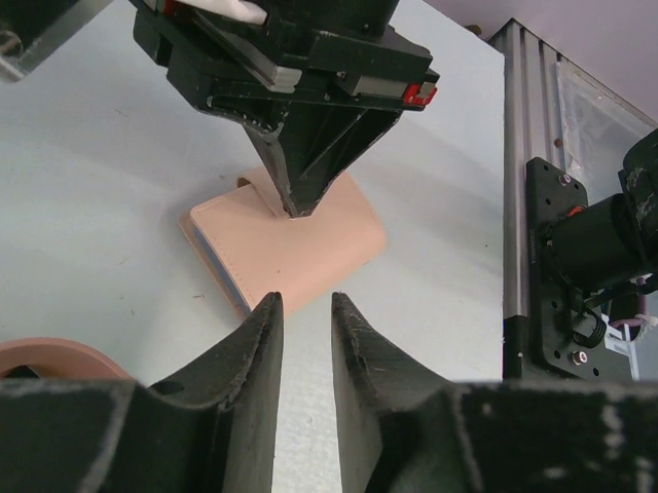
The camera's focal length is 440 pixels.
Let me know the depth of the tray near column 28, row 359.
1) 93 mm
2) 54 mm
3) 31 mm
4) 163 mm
4
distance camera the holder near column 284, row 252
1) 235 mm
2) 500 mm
1
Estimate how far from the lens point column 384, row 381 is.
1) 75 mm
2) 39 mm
1
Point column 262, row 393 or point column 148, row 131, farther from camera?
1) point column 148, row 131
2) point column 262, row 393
1
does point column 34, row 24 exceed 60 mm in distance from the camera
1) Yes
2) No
1
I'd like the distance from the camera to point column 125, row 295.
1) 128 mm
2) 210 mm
2
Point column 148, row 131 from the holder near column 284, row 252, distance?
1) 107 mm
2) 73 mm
1
